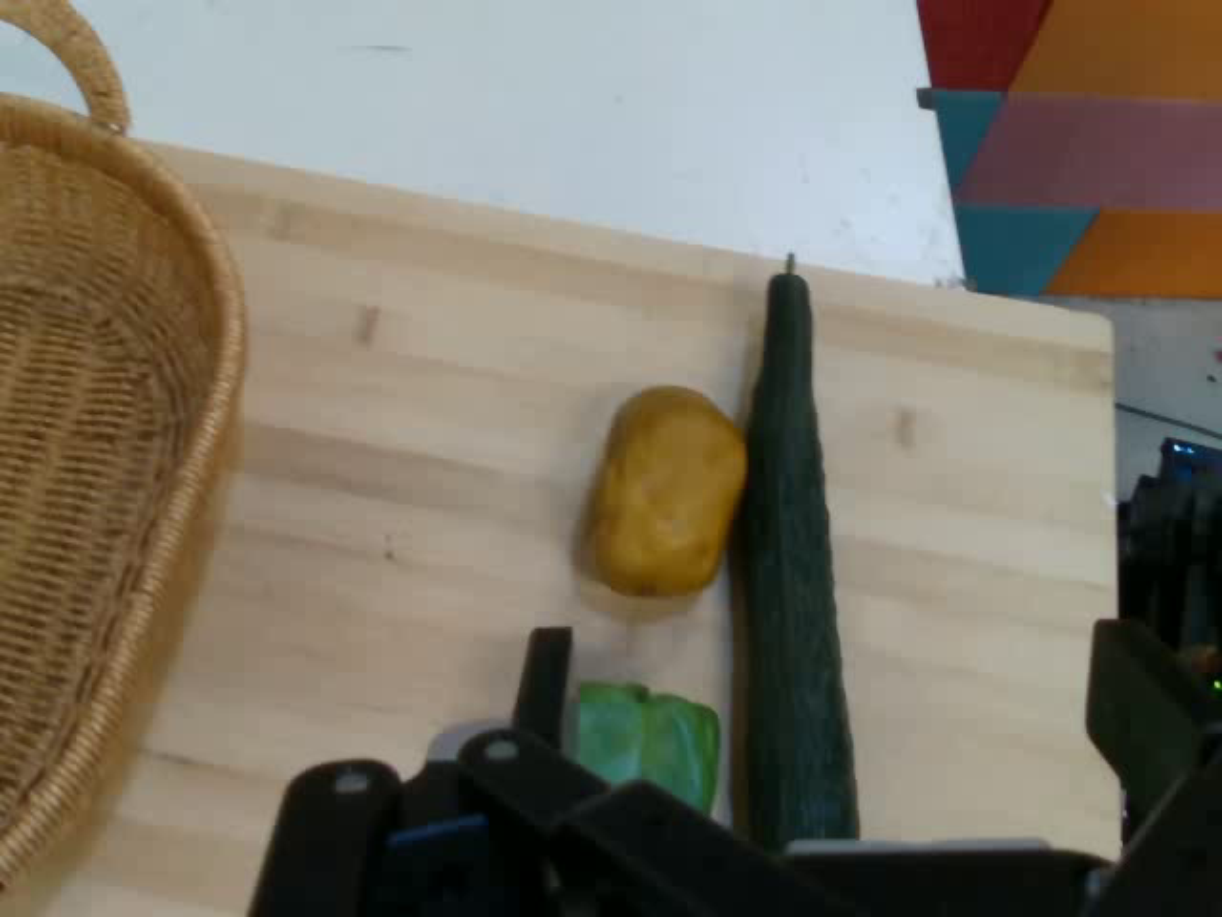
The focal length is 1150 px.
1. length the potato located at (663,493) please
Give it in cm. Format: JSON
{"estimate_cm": 8.8}
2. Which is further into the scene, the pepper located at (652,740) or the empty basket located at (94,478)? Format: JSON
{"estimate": "empty basket"}
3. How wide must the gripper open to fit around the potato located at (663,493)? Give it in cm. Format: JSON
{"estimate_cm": 5.6}
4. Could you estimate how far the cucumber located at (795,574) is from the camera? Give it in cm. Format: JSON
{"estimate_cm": 43.9}
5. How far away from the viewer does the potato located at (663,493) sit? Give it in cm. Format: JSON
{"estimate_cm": 43.7}
